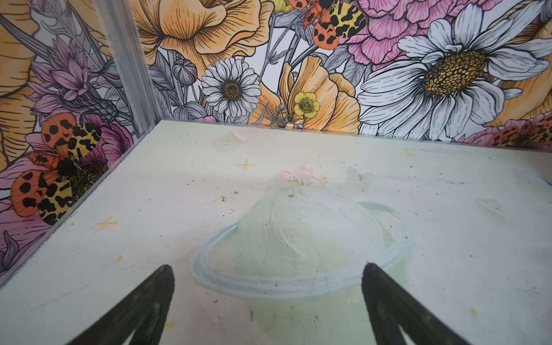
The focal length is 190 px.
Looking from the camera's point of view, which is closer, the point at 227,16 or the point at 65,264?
the point at 65,264

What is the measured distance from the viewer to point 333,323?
17.4cm

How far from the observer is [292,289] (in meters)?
0.192

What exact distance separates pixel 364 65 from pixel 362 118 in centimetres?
10.8

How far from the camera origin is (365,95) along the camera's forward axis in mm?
418

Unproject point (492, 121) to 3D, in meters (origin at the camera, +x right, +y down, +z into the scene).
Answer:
(0.508, -0.094, 0.440)

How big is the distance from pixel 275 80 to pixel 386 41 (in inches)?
8.45

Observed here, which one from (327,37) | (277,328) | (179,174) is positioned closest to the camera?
(277,328)

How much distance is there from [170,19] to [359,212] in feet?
1.460

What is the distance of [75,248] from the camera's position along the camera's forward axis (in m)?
0.208

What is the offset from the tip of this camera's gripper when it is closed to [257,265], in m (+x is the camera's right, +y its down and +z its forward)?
(-0.012, 0.049, 0.113)

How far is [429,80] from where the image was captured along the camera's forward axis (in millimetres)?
394

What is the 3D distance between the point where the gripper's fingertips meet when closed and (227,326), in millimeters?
113

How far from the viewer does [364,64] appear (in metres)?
0.383

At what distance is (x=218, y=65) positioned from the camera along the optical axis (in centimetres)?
39.7

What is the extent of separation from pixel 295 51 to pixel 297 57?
0.036ft

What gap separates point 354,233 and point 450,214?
15.8 centimetres

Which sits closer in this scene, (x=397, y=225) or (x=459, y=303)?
(x=459, y=303)

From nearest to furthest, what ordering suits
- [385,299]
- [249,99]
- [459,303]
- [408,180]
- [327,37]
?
[385,299] → [459,303] → [408,180] → [327,37] → [249,99]

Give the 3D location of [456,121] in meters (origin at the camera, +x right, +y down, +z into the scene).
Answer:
(0.430, -0.095, 0.444)

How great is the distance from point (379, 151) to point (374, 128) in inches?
3.78

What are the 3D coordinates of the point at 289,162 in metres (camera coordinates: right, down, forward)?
(0.035, -0.005, 0.343)

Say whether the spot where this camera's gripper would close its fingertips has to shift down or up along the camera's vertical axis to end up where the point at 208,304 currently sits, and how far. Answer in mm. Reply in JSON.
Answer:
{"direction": "down", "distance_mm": 68}

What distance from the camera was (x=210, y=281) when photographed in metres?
0.192

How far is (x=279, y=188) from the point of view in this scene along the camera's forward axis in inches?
11.61

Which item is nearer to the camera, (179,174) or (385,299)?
(385,299)

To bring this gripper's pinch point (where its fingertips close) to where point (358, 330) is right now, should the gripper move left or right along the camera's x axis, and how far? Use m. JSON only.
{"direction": "right", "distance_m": 0.080}
